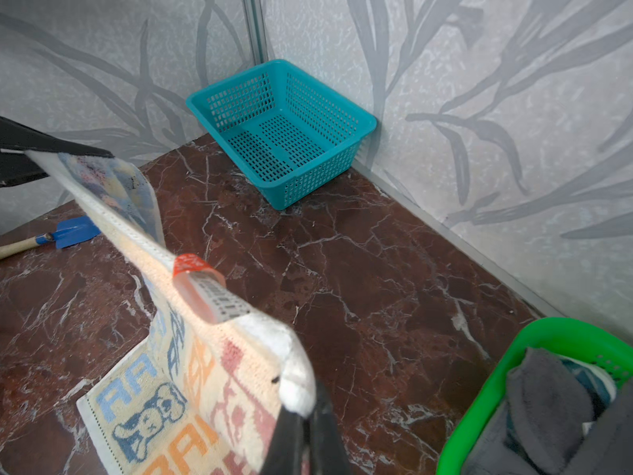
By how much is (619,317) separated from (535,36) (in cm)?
35.5

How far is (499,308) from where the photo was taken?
420 mm

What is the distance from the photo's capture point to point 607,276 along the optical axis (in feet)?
1.206

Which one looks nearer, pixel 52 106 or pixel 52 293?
pixel 52 293

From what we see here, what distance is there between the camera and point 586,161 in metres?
0.325

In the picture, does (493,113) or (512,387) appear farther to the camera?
(493,113)

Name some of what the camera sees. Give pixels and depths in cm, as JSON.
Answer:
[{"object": "teal basket", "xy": [285, 123], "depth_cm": 68.5}, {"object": "green basket", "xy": [504, 366], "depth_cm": 28.4}, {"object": "dark grey towel", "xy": [548, 403], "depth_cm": 27.6}]

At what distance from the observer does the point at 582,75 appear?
0.293 metres

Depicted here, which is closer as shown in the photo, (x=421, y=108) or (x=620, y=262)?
(x=620, y=262)

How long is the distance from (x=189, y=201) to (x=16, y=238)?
13.65 inches

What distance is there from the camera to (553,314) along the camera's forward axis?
16.42 inches

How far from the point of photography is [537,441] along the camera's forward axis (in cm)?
27.4

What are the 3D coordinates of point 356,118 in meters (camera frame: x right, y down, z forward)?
(0.077, -0.219, 0.536)

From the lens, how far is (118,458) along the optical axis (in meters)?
0.316

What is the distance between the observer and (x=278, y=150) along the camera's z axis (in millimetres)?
627

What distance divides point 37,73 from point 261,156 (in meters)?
0.427

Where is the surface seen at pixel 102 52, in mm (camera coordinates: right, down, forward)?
(-427, -344, 511)

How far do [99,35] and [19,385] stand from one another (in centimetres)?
58.1
